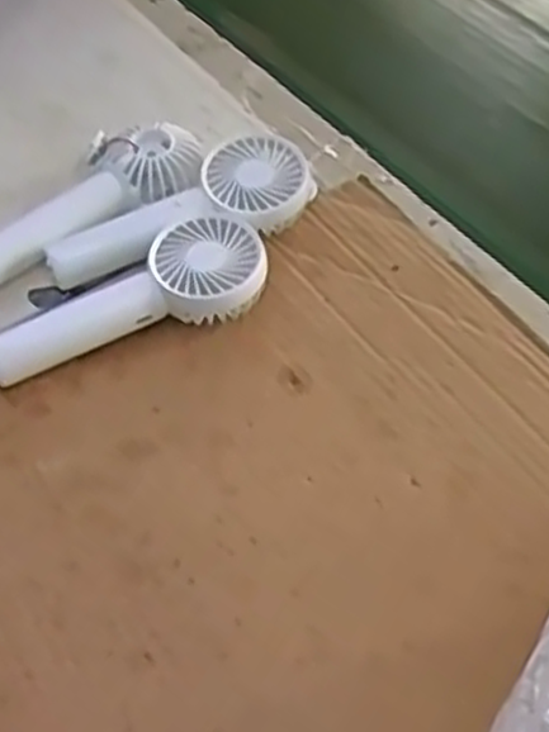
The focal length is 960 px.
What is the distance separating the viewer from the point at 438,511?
16.68 inches

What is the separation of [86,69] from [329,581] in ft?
1.202

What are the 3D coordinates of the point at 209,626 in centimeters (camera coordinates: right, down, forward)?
(-2.6, 10.6, 38.9)

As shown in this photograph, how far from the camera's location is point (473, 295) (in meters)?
0.500

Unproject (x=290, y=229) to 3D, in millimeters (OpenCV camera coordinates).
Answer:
(9, -73, 523)

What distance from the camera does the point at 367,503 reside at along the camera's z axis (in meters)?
0.425

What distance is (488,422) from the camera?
1.487 ft

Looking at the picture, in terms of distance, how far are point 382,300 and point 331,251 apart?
0.043m

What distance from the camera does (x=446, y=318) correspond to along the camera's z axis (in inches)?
19.31

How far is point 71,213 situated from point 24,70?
0.159 m

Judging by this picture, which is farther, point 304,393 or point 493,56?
point 493,56

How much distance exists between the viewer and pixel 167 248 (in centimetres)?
47.9

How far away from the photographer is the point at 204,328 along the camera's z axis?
482 millimetres

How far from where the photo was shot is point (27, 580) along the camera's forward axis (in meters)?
0.397

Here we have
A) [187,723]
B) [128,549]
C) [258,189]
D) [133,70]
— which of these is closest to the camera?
[187,723]

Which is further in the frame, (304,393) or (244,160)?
(244,160)

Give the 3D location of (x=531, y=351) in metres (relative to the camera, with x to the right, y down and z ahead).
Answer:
(0.125, -0.007, 0.478)

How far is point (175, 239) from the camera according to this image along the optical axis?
0.483m

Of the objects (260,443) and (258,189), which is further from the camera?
(258,189)

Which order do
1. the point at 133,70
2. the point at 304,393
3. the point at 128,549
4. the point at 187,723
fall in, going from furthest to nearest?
the point at 133,70 → the point at 304,393 → the point at 128,549 → the point at 187,723

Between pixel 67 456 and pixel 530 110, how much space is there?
1.246ft

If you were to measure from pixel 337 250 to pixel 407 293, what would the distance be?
0.046 metres

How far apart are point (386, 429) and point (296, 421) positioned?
4.2 cm
